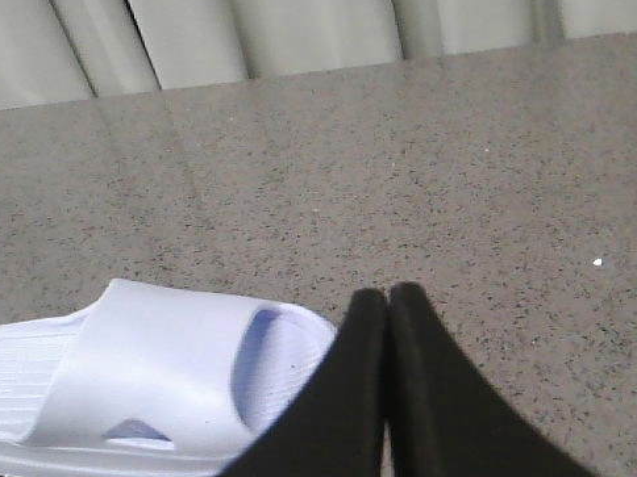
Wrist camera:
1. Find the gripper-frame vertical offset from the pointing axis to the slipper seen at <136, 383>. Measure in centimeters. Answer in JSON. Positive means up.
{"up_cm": -12.0}
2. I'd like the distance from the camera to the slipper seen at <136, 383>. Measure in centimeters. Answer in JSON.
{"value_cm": 28.4}
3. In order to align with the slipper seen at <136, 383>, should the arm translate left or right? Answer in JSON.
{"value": "left"}
